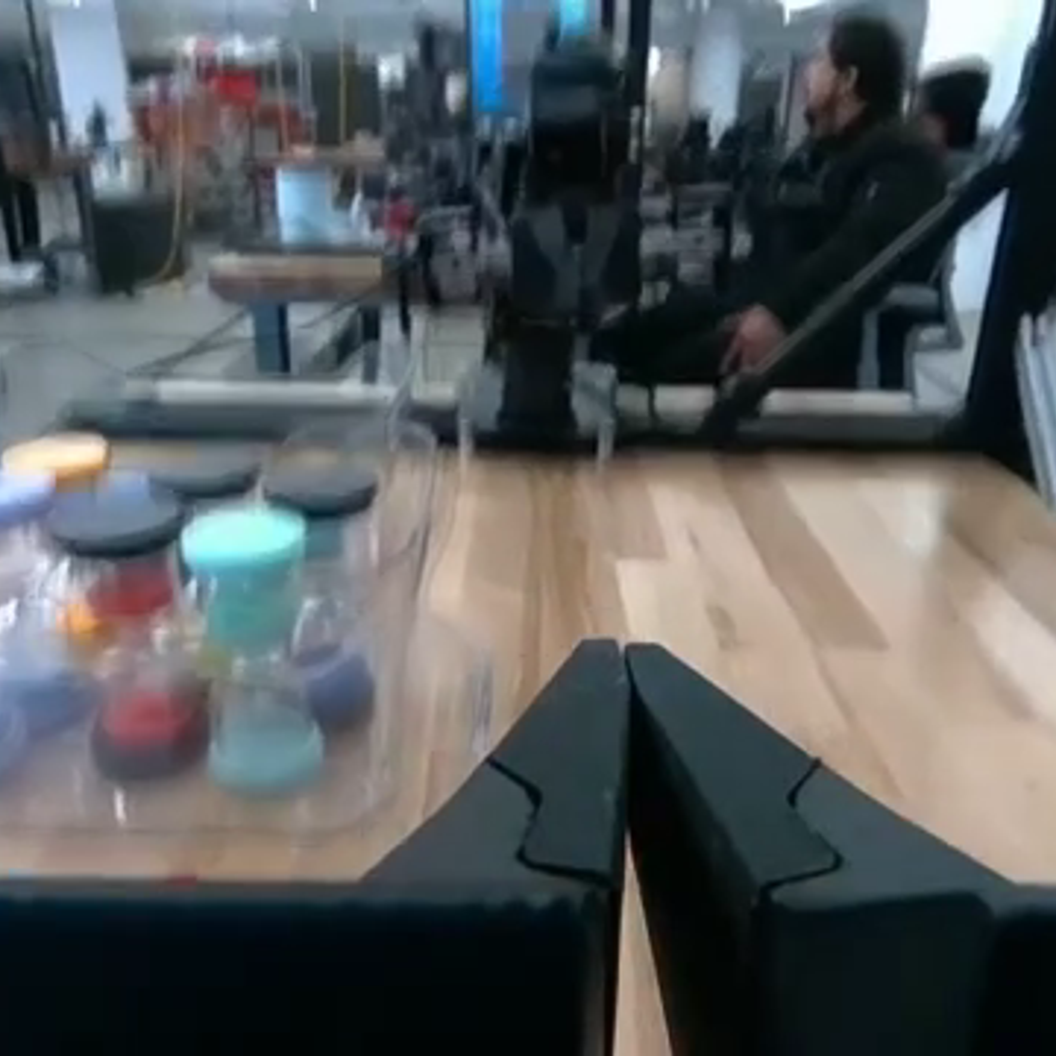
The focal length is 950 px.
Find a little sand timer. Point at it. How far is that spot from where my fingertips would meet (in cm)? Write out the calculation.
Where the fingertips would meet: at (619, 702), depth ~ 11.0 cm
Little sand timer: at (242, 544), depth ~ 32.7 cm
Ahead = object depth - fingertip depth = 32.7 - 11.0 = 21.7 cm
Right of the fingertips ~ -11.0 cm
Down from the fingertips ~ -1.6 cm
Distance = sqrt(ahead**2 + right**2 + down**2) = sqrt(21.7**2 + (-11.0)**2 + (-1.6)**2) = 24.4 cm
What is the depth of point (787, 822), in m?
0.066
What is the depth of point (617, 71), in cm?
52.9
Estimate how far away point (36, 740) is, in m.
0.343
